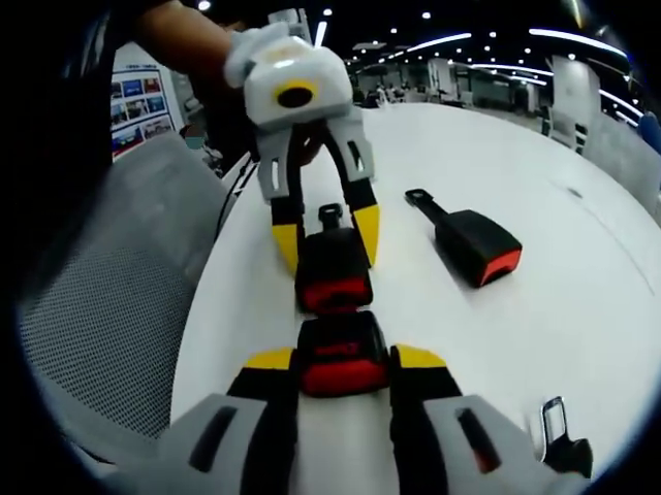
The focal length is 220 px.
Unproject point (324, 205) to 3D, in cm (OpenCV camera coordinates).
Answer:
(-1.6, -5.5, 25.2)

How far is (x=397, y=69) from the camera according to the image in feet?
14.156

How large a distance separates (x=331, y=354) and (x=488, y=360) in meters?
0.098

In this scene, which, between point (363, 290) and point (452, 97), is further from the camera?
point (452, 97)

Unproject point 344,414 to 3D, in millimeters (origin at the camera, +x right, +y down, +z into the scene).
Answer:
(3, 90, 98)

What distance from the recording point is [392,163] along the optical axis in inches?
13.59

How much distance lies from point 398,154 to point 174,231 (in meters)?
0.401

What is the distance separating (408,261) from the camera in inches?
6.92

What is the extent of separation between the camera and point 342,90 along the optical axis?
0.111 meters

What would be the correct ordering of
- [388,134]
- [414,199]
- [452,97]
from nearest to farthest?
1. [414,199]
2. [388,134]
3. [452,97]

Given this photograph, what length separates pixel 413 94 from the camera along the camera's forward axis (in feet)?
14.213

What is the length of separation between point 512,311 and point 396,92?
20.563 feet

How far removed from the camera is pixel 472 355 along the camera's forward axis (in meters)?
0.106

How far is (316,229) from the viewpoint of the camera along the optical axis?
234mm

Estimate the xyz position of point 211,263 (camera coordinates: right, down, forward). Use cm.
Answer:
(-14.9, 1.2, 22.5)

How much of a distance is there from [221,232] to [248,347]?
7.66 inches

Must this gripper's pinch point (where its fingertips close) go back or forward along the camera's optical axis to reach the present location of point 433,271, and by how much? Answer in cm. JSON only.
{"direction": "forward", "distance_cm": 3.7}

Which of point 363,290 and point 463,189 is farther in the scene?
point 463,189

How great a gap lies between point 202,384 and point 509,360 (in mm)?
213

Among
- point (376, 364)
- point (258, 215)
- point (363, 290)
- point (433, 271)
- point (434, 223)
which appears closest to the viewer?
point (376, 364)

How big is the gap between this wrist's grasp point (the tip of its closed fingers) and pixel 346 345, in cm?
2.3

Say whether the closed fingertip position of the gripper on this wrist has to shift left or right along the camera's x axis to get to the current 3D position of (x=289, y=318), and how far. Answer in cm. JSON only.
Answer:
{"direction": "left", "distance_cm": 4.0}

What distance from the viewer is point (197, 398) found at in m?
0.108

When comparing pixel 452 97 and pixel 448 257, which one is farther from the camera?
pixel 452 97

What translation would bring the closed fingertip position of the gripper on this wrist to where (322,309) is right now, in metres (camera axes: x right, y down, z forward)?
(-0.014, -0.024, 0.016)

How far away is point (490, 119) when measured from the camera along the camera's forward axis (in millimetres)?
738

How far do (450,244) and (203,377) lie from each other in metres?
0.222
